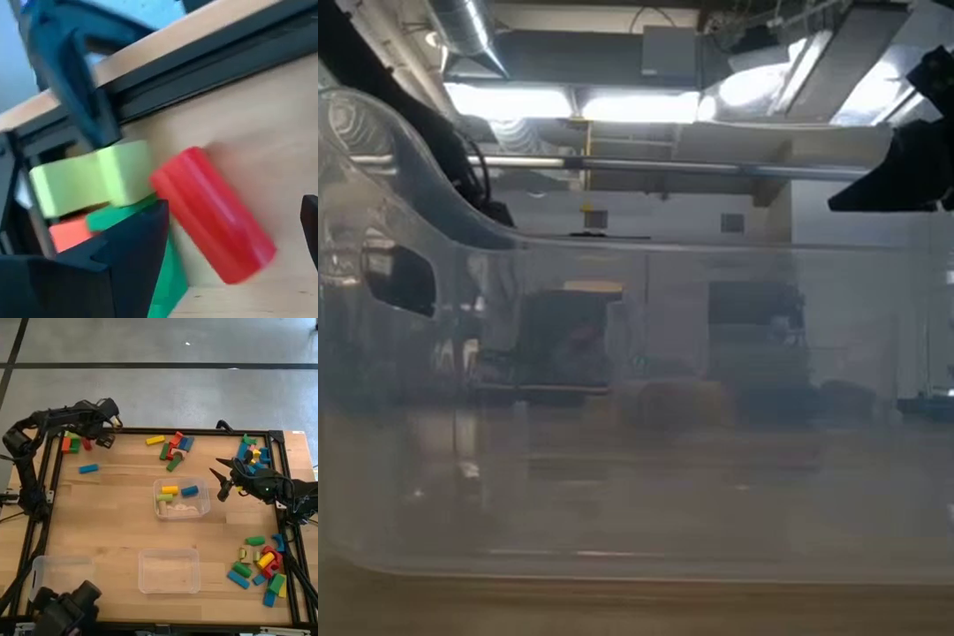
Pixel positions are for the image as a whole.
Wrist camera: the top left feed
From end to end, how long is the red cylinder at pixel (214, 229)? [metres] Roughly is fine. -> 0.06 metres
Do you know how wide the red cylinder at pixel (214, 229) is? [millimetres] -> 29 millimetres
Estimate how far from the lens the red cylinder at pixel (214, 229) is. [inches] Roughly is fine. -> 5 inches
